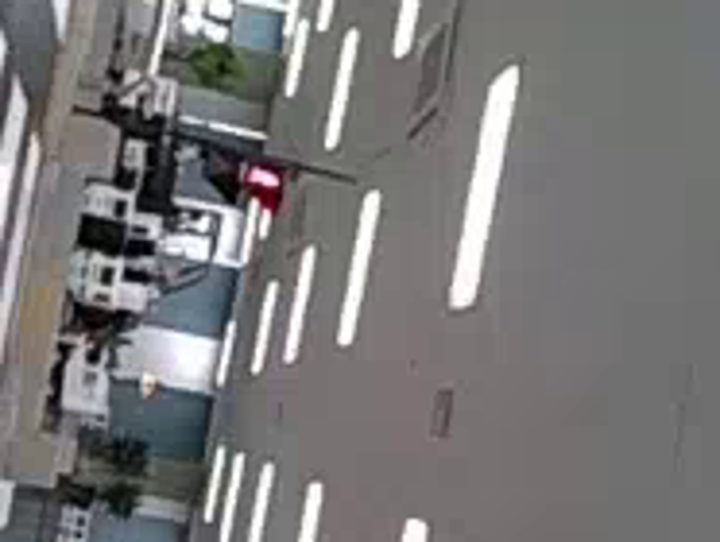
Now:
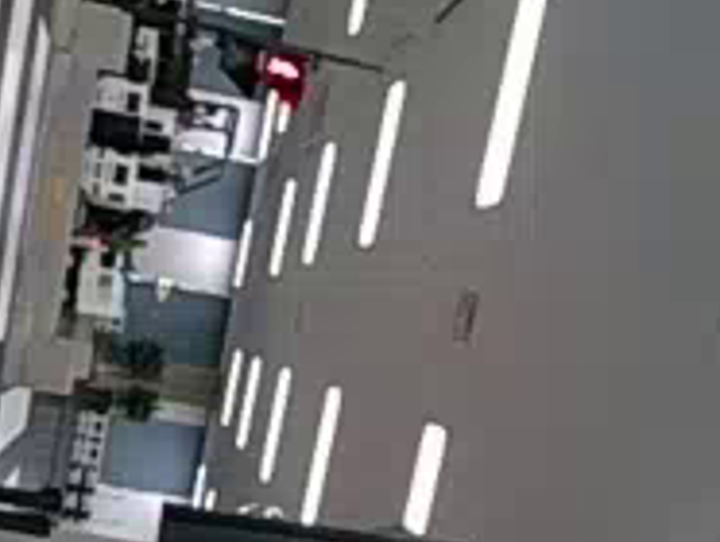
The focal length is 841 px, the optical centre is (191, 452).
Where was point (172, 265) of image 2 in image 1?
[156, 362]
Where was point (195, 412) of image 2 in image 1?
[177, 508]
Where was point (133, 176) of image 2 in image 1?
[118, 277]
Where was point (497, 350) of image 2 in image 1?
[474, 445]
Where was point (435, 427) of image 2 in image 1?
[416, 522]
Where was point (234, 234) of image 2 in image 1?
[217, 334]
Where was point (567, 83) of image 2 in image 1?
[531, 193]
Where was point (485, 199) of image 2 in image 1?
[459, 300]
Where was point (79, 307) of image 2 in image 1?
[64, 403]
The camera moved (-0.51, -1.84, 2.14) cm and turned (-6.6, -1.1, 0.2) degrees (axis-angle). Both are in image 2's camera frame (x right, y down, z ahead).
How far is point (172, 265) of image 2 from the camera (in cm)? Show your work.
Match in image 1: (156, 362)
Lens distortion: small
Without the rotation = (156, 362) rotated by (6.6, 1.1, -0.2) degrees = (171, 263)
Disparity in y = 263 - 265 = -2 px, too small to triangulate
Estimated depth: about 884.5 cm
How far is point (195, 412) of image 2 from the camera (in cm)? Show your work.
Match in image 1: (177, 508)
Lens distortion: small
Without the rotation = (177, 508) rotated by (6.6, 1.1, -0.2) degrees = (193, 411)
Disparity in x = 193 - 195 = -2 px, too small to triangulate
Estimated depth: about 903.4 cm
